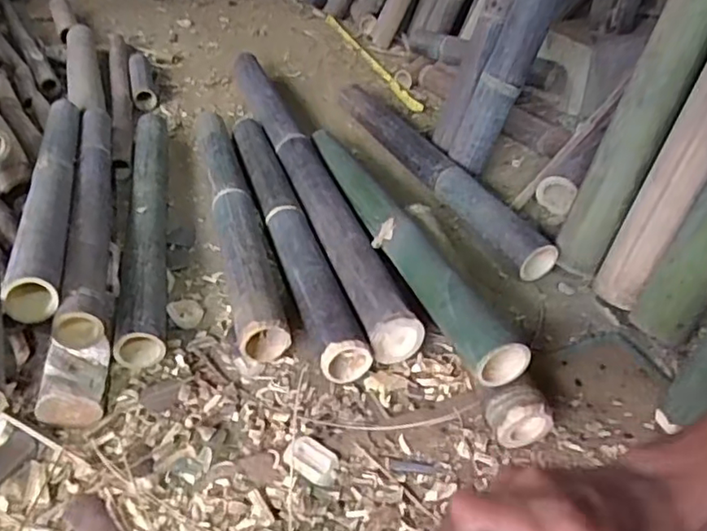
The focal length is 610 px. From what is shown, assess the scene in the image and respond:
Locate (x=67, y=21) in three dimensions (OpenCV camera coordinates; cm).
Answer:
(-81.8, -69.6, 166.4)

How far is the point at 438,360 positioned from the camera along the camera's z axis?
785 mm

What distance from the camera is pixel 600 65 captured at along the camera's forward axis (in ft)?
4.211

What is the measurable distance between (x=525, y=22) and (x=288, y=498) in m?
0.828

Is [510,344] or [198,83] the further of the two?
[198,83]

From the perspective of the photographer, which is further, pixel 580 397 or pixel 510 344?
pixel 580 397

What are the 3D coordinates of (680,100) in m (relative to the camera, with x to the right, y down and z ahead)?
(0.419, -0.213, 0.822)

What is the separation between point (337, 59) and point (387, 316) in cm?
106.2

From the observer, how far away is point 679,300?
0.788 metres

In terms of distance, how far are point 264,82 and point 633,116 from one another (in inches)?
29.72

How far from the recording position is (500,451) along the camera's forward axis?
68.8 centimetres

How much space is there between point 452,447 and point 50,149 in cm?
73.9

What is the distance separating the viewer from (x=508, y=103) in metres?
1.054

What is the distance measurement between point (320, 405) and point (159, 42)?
52.43 inches

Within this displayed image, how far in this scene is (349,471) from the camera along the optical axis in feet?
2.151

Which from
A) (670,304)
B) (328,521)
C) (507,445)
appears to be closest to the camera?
(328,521)

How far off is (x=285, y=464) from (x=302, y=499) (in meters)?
0.044

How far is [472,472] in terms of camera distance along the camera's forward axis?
666mm

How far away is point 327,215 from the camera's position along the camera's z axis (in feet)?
2.998

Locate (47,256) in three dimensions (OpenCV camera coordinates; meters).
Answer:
(-0.354, -0.011, 0.678)

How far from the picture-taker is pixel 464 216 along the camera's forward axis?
987 mm

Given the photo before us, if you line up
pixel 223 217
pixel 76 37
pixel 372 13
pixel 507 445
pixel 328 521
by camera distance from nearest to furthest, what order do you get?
1. pixel 328 521
2. pixel 507 445
3. pixel 223 217
4. pixel 76 37
5. pixel 372 13

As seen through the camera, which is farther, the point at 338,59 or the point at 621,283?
the point at 338,59
